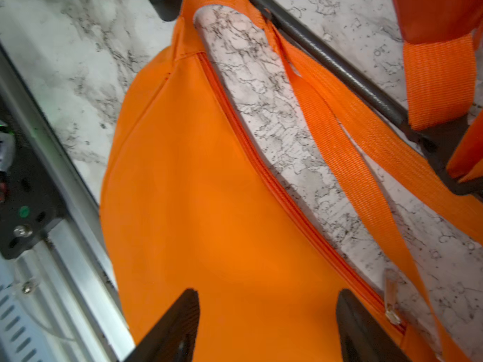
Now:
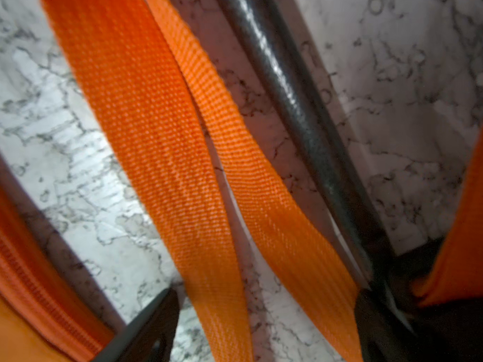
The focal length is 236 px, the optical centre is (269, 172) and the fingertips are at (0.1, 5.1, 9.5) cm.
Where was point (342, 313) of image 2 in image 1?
[424, 180]
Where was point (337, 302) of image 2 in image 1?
[419, 175]
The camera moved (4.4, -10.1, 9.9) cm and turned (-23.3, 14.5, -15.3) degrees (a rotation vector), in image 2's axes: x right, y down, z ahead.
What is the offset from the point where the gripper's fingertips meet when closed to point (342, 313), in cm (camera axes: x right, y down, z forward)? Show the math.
Same point in image 1: (424, 180)
Lens distortion: small
With the camera's turn undone = (424, 180) rotated by (23.3, -14.5, 15.3) degrees = (359, 117)
Shift in y = 117 − 313 = -196 px
Pixels from centre = 117 − 172 = -55 px
Depth = (focal length × move down − pixels from centre × move ahead) ÷ shift = (236 × (-10.1) − (-55) × 9.9) ÷ (-196) = (-2383.6 − (-544.5)) ÷ (-196) = -1839.1 ÷ (-196) = 9.4 cm
Right of the camera ≈ 2.9 cm
Down from the camera ≈ 5.3 cm
From the fingertips = (right, down, depth) − fingertips = (2.9, 5.3, 9.4) − (0.1, 5.1, 9.5) = (2.8, 0.2, -0.1) cm
Between the fingers? maybe
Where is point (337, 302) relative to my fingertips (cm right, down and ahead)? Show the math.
Same point in image 1: (419, 175)
Lens distortion: small
With the camera's turn undone = (419, 175) rotated by (23.3, -14.5, 15.3) degrees = (357, 111)
Shift in y = 111 − 302 = -191 px
Pixels from centre = 111 − 172 = -61 px
Depth = (focal length × move down − pixels from centre × move ahead) ÷ shift = (236 × (-10.1) − (-61) × 9.9) ÷ (-191) = (-2383.6 − (-603.9)) ÷ (-191) = -1779.7 ÷ (-191) = 9.3 cm
Right of the camera ≈ 2.7 cm
Down from the camera ≈ 4.8 cm
From the fingertips = (right, down, depth) − fingertips = (2.7, 4.8, 9.3) − (0.1, 5.1, 9.5) = (2.6, -0.3, -0.2) cm
Between the fingers? maybe
